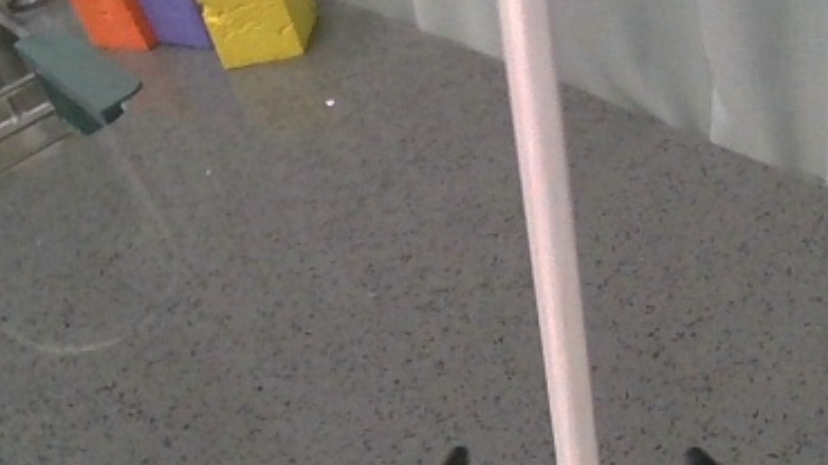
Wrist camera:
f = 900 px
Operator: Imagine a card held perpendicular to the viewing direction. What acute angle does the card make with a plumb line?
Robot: approximately 37°
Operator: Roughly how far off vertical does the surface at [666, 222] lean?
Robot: approximately 90°
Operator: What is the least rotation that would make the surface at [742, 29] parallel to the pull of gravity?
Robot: approximately 0°
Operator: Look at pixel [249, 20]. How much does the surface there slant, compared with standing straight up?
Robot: approximately 0°
